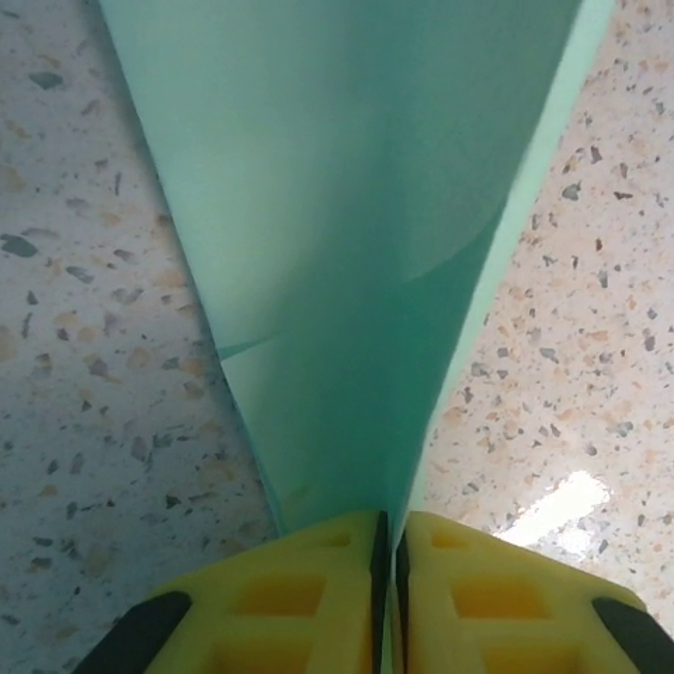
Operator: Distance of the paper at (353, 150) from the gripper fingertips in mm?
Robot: 66
